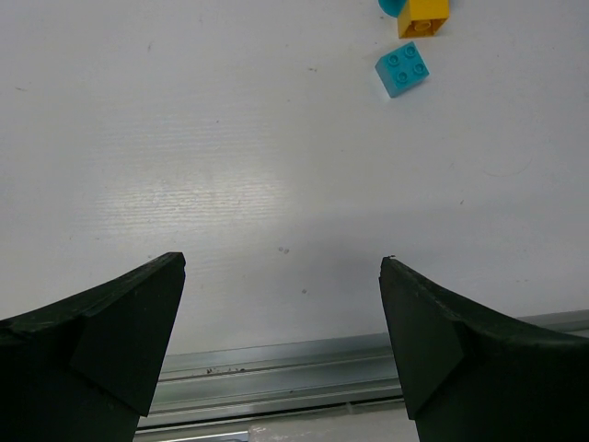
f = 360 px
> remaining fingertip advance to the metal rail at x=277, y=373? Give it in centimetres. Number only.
2.1
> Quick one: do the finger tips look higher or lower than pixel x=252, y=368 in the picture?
higher
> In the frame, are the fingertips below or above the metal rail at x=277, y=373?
above
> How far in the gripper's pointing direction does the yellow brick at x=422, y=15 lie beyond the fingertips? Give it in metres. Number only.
0.233
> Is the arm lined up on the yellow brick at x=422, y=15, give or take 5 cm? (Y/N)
N
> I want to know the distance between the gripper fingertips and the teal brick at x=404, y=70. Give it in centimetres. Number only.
23.2
